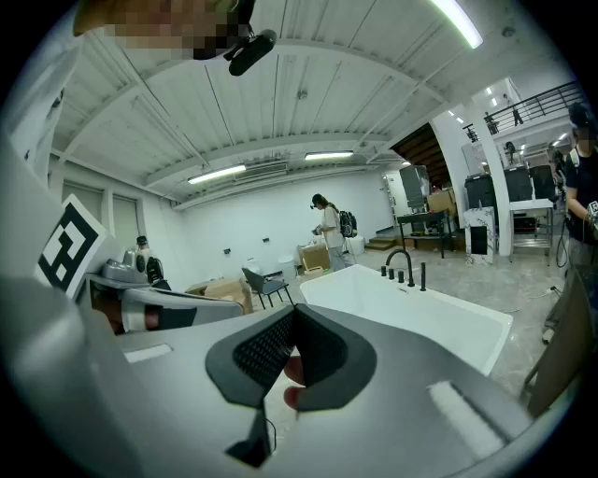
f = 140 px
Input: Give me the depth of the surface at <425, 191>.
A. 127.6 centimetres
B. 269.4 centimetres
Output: B. 269.4 centimetres
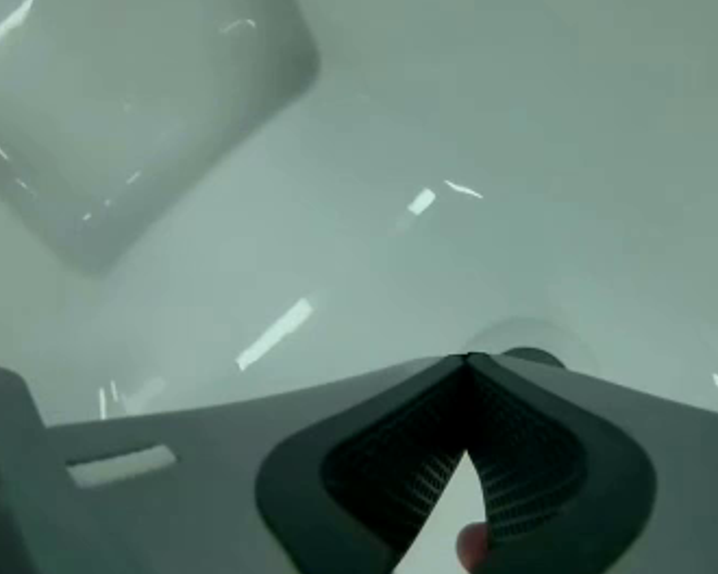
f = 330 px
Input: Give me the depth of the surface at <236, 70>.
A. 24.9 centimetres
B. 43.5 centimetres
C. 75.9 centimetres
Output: B. 43.5 centimetres
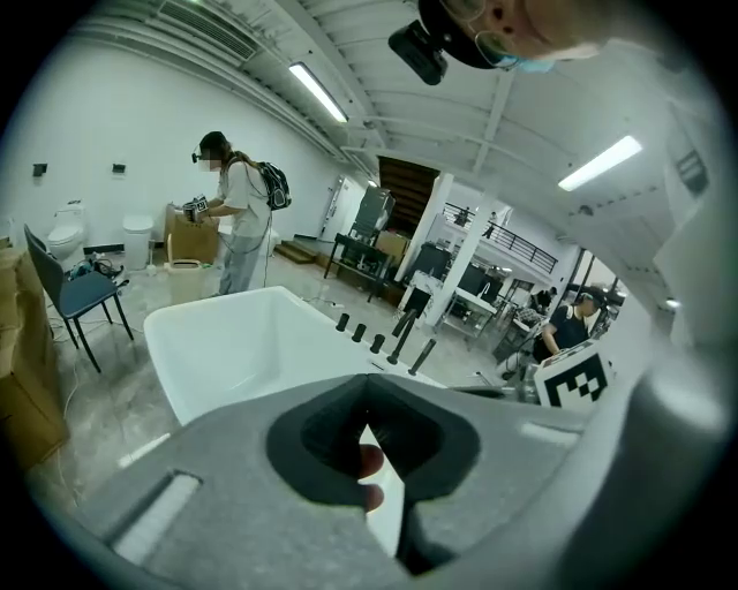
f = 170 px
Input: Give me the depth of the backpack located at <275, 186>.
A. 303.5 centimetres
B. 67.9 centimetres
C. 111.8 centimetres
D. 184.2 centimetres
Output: C. 111.8 centimetres
